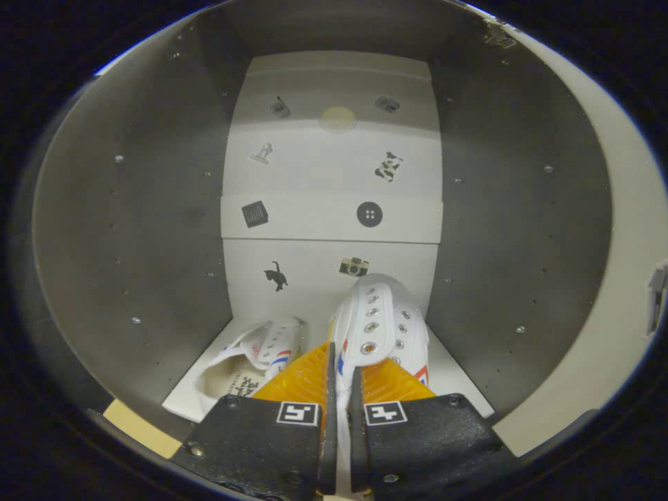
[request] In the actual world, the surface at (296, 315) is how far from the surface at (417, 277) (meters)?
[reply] I'd say 0.212 m.
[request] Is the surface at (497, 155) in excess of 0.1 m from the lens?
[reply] yes
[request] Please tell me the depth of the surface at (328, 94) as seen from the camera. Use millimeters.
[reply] 297 mm, roughly.
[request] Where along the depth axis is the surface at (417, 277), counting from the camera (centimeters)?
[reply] Looks like 35.7 cm.
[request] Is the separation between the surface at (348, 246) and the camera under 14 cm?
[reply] no
